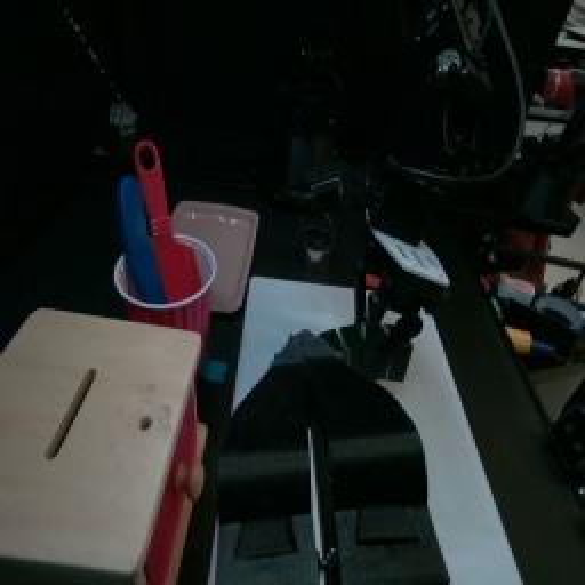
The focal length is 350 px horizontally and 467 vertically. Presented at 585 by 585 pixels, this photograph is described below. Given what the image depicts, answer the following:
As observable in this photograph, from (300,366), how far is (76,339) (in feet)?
0.928

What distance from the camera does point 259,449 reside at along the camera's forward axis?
3.08 inches

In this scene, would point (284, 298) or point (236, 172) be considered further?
point (236, 172)

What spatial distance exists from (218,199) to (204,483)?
0.745 meters

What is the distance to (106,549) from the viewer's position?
0.219 meters

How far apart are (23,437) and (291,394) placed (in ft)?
0.849

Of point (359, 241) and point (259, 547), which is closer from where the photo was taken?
point (259, 547)

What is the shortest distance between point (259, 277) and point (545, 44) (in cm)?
83.5

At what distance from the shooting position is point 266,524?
7.3 cm

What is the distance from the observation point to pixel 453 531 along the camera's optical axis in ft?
1.245

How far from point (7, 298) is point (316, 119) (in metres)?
0.605

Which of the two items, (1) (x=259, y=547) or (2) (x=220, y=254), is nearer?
(1) (x=259, y=547)

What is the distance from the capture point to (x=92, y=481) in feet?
0.798

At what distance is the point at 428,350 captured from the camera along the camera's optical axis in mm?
548

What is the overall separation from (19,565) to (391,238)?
37.8 cm

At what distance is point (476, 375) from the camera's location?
527 millimetres

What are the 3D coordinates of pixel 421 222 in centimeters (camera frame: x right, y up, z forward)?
(14.4, 6.4, 39.5)

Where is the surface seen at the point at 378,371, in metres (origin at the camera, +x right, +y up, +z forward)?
(0.109, -0.070, 0.452)

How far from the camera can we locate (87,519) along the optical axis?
0.228m

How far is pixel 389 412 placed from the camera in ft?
0.268

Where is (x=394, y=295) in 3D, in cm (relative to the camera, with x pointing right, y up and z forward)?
(11.2, 0.2, 39.0)

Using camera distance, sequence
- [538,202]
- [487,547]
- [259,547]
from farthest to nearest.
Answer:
[538,202] → [487,547] → [259,547]

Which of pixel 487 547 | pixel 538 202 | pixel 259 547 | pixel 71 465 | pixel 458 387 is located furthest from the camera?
pixel 538 202
